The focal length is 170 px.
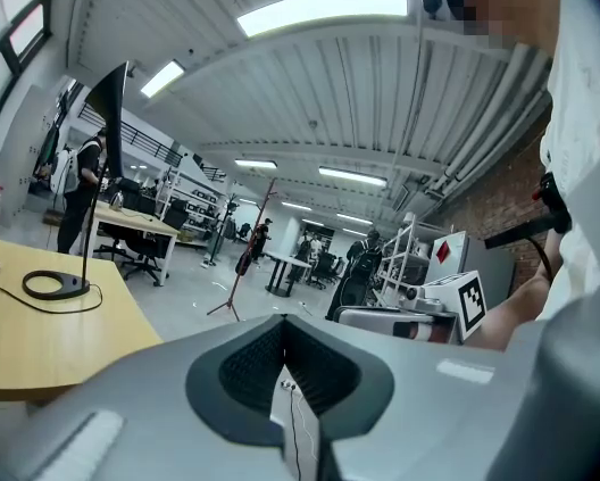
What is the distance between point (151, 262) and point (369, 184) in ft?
14.745

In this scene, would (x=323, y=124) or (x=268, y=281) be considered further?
(x=268, y=281)

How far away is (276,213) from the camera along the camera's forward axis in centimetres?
531.9

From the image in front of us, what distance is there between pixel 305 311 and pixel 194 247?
355.1 centimetres

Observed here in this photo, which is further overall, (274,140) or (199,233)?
(199,233)

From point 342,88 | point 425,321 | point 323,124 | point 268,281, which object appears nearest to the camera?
point 425,321

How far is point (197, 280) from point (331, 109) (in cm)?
324.8

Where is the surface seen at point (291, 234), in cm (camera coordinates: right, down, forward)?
(-25.5, -17.0, 516.2)

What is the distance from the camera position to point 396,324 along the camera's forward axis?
0.536 feet

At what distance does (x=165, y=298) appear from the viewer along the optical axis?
1.600 meters

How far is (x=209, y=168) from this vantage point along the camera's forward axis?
535.0 cm

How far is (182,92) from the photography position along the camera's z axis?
1908mm

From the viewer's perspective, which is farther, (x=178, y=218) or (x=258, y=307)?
(x=258, y=307)

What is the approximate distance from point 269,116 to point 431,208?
3.395 meters

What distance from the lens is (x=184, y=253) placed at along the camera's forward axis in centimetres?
353.9

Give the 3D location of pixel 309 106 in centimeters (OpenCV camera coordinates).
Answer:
(16.6, -181.5, 196.1)

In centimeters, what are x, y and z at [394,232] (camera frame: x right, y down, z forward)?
(287.5, -21.6, 492.4)

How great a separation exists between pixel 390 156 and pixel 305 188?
275.0cm

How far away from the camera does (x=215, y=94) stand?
1.978m

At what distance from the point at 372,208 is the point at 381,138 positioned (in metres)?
2.865

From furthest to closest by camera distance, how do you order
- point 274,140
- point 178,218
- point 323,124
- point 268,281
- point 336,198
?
point 336,198
point 268,281
point 274,140
point 323,124
point 178,218

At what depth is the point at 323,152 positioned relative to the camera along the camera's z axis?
9.131 ft

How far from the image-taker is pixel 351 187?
13.770 feet
